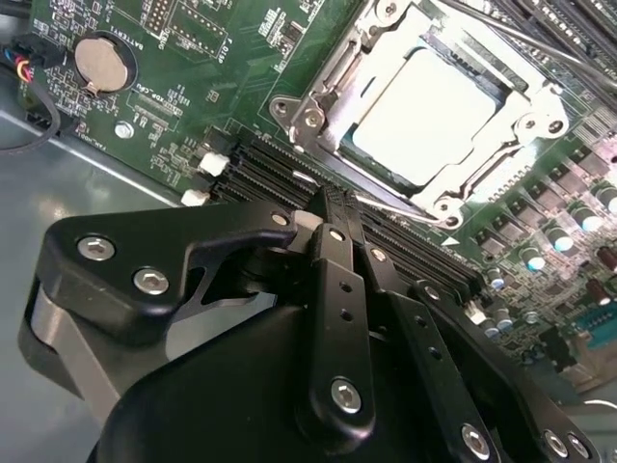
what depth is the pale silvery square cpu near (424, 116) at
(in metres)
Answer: Roughly 0.144 metres from the viewpoint.
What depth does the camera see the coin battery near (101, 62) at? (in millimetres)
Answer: 143 millimetres from the camera.
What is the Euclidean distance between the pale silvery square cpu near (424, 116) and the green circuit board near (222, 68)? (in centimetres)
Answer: Approximately 8.0 centimetres.
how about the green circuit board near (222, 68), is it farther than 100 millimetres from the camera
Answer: yes
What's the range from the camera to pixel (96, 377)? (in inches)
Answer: I'd estimate 2.5 inches.
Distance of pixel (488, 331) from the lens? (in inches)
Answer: 8.3 inches.
